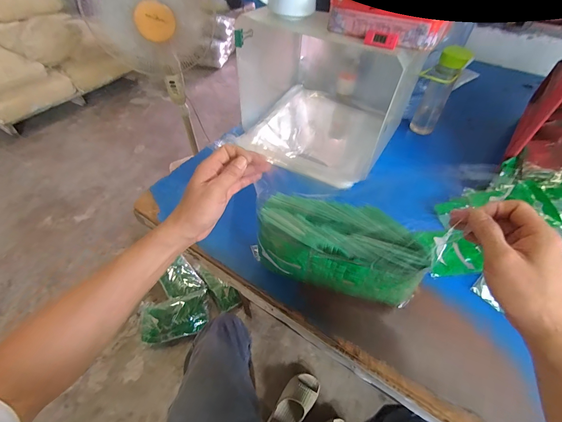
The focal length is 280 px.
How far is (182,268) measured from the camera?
1.24m

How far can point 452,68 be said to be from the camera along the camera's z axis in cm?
66.8

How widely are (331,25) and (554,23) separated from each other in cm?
99.1

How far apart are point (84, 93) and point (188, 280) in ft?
5.10

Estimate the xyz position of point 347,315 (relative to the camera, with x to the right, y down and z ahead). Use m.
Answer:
(0.113, 0.178, 0.474)

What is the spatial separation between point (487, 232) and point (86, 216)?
172.0cm

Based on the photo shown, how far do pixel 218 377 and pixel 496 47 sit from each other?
4.503 feet

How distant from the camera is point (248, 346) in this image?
72.6cm

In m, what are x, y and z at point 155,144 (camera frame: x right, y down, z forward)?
(-0.805, -0.423, 1.784)

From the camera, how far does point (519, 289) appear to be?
25.1 cm

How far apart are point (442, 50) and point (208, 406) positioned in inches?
36.75

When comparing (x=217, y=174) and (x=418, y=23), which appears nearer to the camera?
(x=217, y=174)

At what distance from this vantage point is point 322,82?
2.817 feet

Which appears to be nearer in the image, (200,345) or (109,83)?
(200,345)

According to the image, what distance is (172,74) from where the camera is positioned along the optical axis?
1.13m

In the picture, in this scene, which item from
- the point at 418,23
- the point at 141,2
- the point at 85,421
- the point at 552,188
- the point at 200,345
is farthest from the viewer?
the point at 85,421

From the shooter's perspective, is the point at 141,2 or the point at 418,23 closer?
the point at 418,23

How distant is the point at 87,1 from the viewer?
846 mm

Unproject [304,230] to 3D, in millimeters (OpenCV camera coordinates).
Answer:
(33, 27, 397)

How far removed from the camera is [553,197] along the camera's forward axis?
0.55 m

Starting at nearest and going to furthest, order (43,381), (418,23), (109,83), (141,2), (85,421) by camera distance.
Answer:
(43,381) → (418,23) → (141,2) → (85,421) → (109,83)

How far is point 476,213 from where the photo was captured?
30.6cm

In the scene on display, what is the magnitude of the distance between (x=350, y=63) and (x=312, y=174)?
1.119 feet
